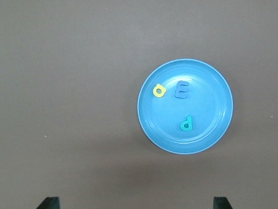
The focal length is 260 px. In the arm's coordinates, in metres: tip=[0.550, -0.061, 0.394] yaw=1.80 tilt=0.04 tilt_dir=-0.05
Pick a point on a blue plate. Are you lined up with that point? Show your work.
Blue plate: at (213, 95)
Spot straight below the gripper: (150, 110)
Error right in the image ≈ 0.133 m
Error up in the image ≈ 0.027 m
Image right, in the arm's axes = (cos(yaw), sin(yaw)) = (cos(1.80), sin(1.80)) = (-0.227, 0.974)
Image up, in the arm's axes = (-sin(yaw), cos(yaw)) = (-0.974, -0.227)
Move = error right * image right + error up * image up = 0.133 * (-0.227, 0.974) + 0.027 * (-0.974, -0.227) = (-0.056, 0.123) m
Target = tip + move = (0.550, -0.061) + (-0.056, 0.123) = (0.494, 0.062) m
Length of the move = sqrt((-0.056)^2 + 0.123^2) = 0.135 m
Lined up (within 0.02 m)? 0.135 >= 0.02, so no
